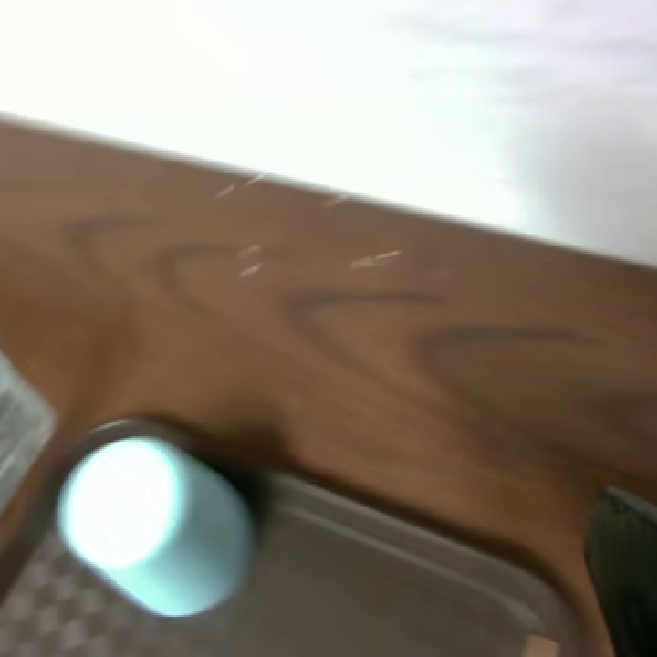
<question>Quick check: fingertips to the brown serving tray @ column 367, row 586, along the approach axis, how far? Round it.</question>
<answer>around 15 centimeters</answer>
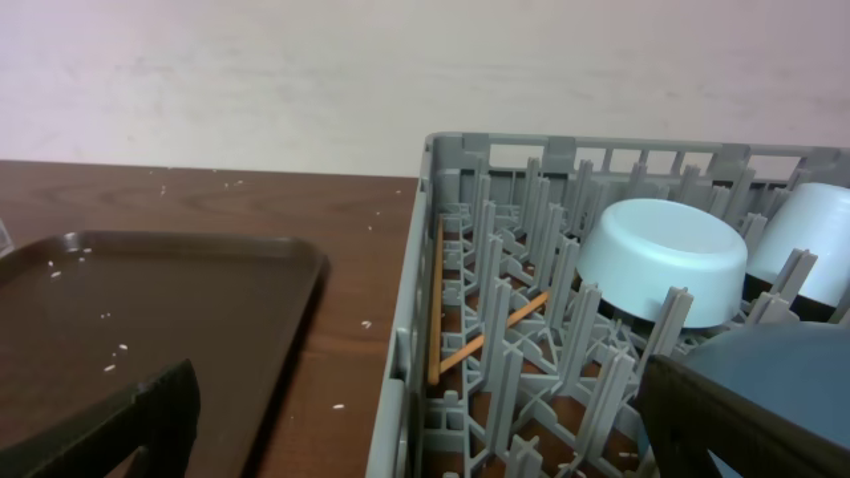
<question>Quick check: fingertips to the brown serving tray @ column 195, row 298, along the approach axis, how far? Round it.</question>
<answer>around 25 centimeters</answer>
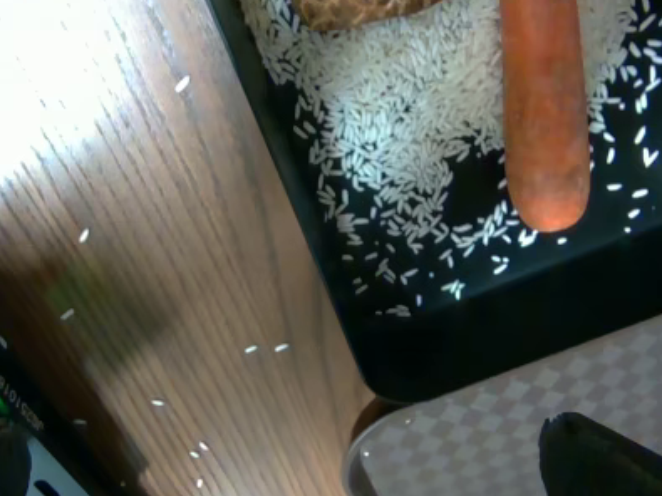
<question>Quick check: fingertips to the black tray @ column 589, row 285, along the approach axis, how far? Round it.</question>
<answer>around 14 centimeters</answer>
